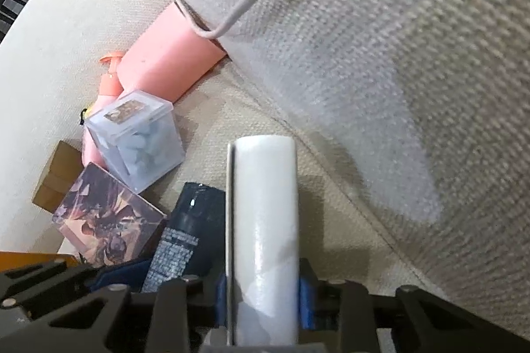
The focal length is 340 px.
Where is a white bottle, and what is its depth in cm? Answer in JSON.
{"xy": [266, 239], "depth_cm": 12.5}
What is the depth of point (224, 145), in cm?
23.9
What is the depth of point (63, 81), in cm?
29.2
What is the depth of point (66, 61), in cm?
29.0
